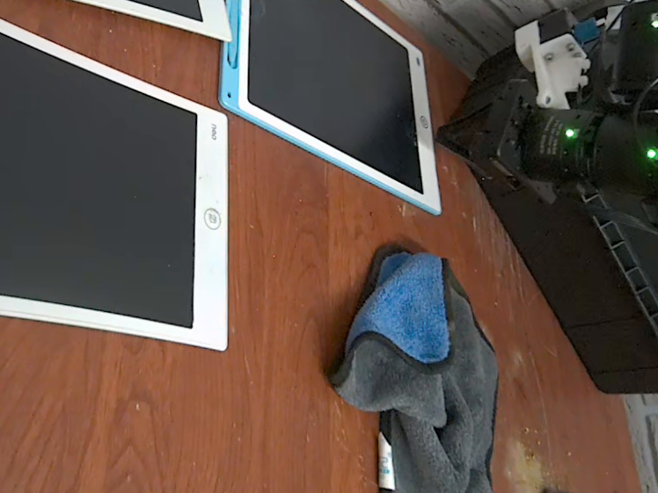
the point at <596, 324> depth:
0.730 m
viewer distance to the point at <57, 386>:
0.289 m
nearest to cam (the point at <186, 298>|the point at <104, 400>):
The point at <104, 400>
